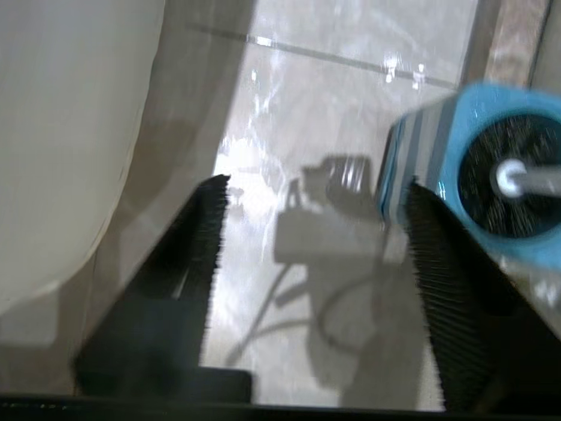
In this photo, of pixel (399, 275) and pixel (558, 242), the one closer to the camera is pixel (558, 242).
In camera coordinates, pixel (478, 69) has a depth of 338 millimetres.
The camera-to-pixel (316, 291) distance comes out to 402 millimetres.
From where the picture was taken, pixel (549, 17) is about 316 millimetres away.
